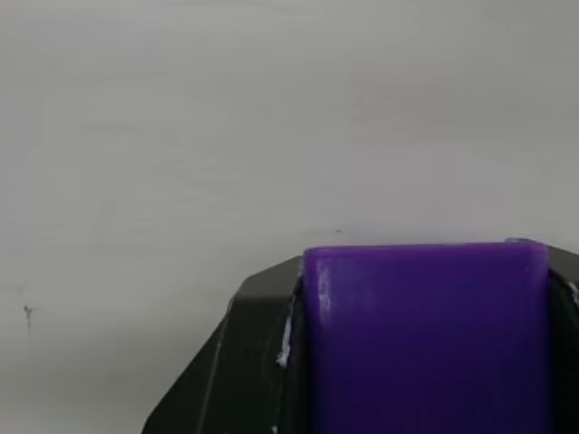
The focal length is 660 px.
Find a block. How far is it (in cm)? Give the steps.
Position in the image: (430, 364)
Edge pixels: (312, 372), (547, 368)
Size in the image = √((547 − 312)² + (372 − 368)²) = 235 px
True size ≈ 2.8 cm
Depth = focal length × true size / size in the image = 660 × 2.8 / 235 = 7.9 cm
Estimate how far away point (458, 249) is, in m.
0.080
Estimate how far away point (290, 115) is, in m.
0.102
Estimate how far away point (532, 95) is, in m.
0.104
